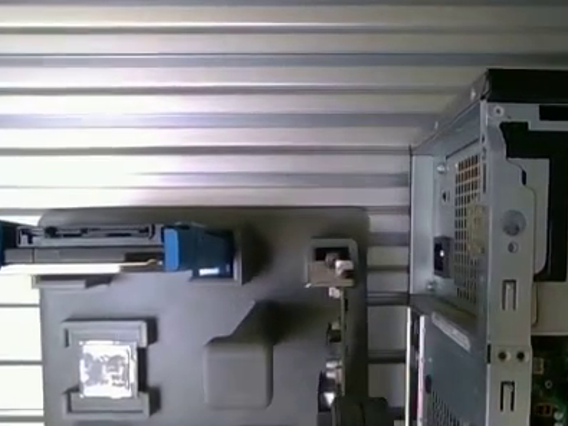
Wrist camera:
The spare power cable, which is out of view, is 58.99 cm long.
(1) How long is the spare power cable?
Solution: The spare power cable is 58.99 cm long.
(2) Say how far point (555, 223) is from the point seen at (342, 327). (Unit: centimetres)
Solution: approx. 12.6 centimetres
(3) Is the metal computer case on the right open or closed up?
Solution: The metal case is open, with its inside showing.
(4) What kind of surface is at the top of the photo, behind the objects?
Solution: A ridged, silvery surface
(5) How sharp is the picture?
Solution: Slightly soft and grainy
